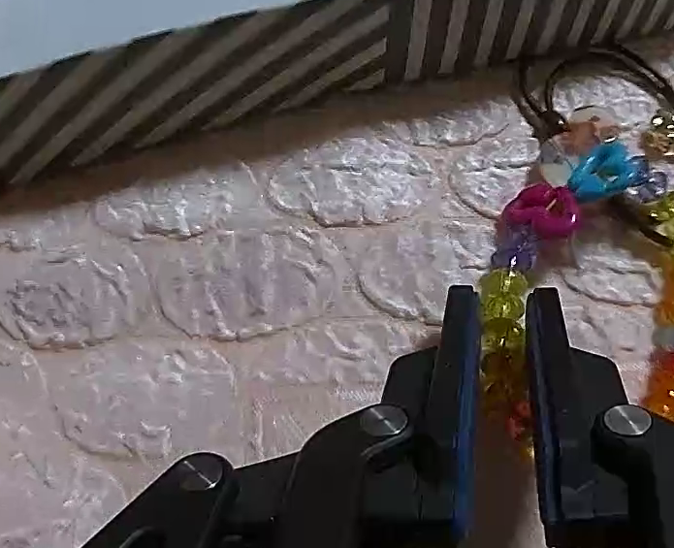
- direct distance pixel <599, 72>–pixel <673, 27> (cm): 4.3
- camera depth of pixel <497, 249> (cm): 13.9
- depth at pixel <635, 360> (cm): 12.5
- camera proximity pixel <524, 540> vs pixel <576, 30>: pixel <524, 540>
- depth of pixel <104, 219> (cm): 15.0
- depth to pixel <599, 72> (cm): 16.9
